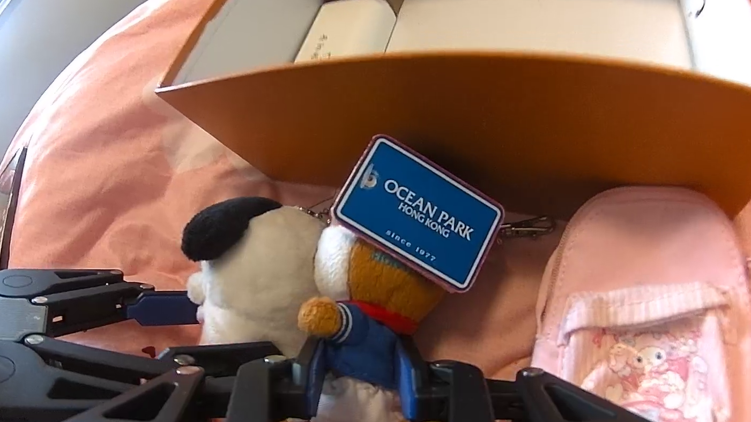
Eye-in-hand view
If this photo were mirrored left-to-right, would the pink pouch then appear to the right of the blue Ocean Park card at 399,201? no
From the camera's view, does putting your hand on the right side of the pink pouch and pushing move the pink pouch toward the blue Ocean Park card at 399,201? yes
